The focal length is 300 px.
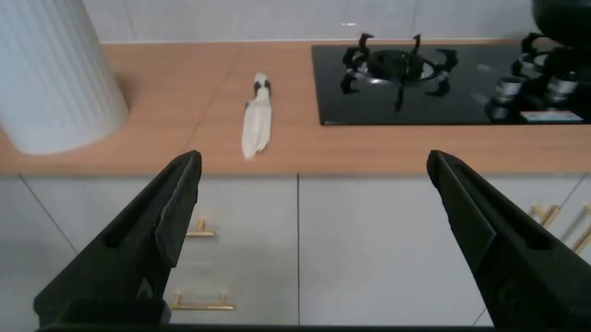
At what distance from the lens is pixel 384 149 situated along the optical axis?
16.51 inches

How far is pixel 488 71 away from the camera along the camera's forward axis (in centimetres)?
63.4

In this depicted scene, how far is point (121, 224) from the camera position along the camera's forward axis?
8.4 centimetres

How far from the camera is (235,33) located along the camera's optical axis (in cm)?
86.2

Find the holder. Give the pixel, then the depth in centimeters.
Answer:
(55, 78), 37.2 centimeters

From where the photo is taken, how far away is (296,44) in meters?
0.833

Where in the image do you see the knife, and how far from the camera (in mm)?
(256, 122), 457 mm

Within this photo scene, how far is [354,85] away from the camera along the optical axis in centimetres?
58.0

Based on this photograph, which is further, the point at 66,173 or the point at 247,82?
the point at 247,82

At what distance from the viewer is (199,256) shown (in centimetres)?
55.1

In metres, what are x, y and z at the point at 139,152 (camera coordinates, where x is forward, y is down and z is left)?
(0.420, -0.020, 0.216)

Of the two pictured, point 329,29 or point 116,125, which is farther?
point 329,29

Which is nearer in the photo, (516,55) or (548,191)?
(548,191)

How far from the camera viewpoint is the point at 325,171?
1.310 feet

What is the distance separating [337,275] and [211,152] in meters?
0.351

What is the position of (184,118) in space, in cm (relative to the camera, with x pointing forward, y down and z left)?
(49.9, -8.1, 18.2)

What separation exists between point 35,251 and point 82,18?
439 mm

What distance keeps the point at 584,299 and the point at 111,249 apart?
0.109 meters

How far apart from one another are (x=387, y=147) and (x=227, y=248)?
32.3 centimetres
